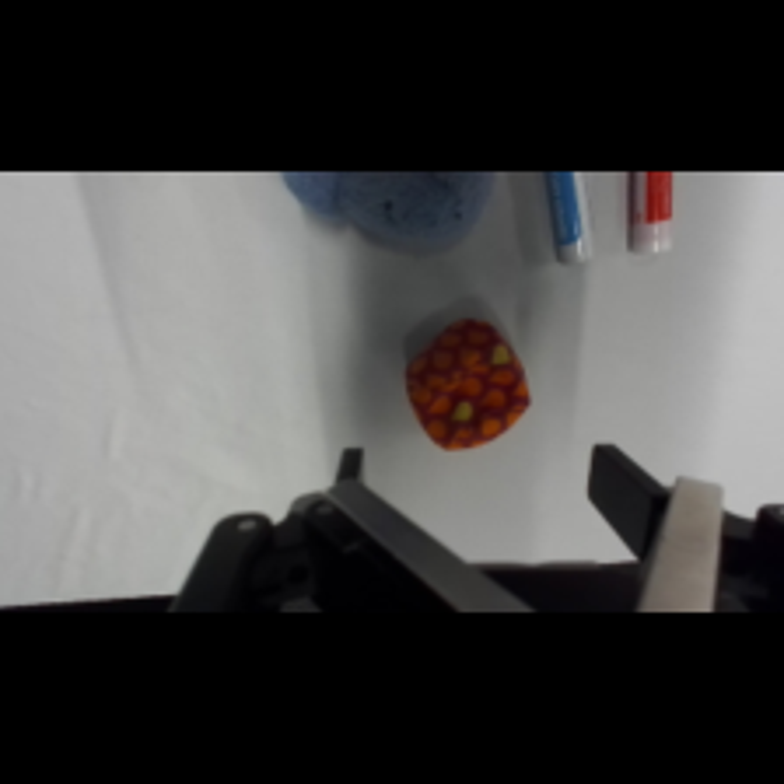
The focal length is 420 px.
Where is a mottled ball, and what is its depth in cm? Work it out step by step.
Pixel: (467, 383)
Endpoints: (421, 420), (513, 350)
Apparent size = √((513 − 421)² + (420 − 350)²) = 116 px
Physical size ≈ 6.0 cm
Depth = focal length × physical size / apparent size = 420 × 6.0 / 116 = 21.7 cm
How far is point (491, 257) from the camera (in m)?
0.244
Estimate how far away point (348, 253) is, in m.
0.243
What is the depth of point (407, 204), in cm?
18.6
